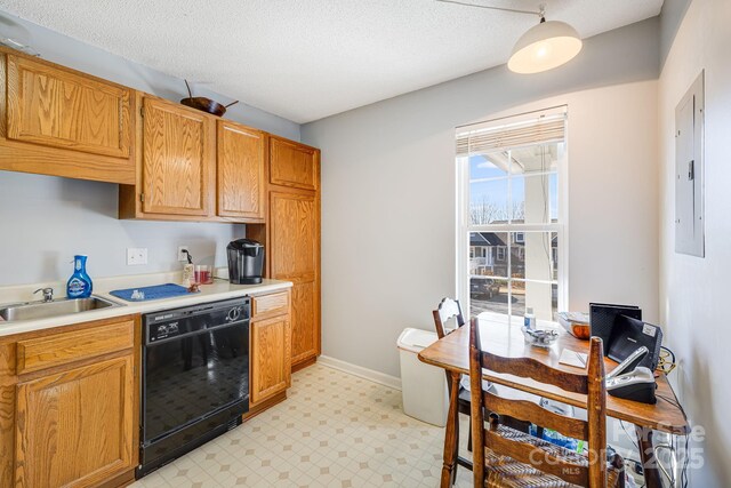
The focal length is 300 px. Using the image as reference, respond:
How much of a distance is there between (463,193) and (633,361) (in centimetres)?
152

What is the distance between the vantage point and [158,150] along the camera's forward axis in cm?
197

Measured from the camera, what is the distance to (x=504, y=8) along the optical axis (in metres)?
1.63

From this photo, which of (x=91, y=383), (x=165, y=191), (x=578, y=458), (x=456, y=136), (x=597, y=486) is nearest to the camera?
(x=597, y=486)

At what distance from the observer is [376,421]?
2.21 m

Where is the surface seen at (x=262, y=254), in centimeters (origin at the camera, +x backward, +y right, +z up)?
(-247, -84, -8)

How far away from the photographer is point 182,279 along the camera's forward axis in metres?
2.37

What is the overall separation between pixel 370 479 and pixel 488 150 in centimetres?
225

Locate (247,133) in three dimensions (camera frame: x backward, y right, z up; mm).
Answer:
(-2479, -964, 904)

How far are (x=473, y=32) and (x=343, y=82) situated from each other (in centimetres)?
102

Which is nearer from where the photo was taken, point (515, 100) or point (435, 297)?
point (515, 100)

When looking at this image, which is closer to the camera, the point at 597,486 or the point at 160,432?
the point at 597,486

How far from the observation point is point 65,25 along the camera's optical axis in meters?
1.76

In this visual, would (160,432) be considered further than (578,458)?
Yes

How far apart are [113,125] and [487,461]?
256cm

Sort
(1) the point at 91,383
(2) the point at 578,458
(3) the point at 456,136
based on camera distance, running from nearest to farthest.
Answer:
(2) the point at 578,458 → (1) the point at 91,383 → (3) the point at 456,136

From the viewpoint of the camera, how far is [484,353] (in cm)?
109

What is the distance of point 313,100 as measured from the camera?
273cm

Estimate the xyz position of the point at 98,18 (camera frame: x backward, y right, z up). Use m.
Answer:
(-1.71, -1.50, 1.26)

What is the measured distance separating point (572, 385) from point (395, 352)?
74.7 inches

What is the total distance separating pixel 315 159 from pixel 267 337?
1798mm

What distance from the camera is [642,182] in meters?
1.73

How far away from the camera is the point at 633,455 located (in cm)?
179
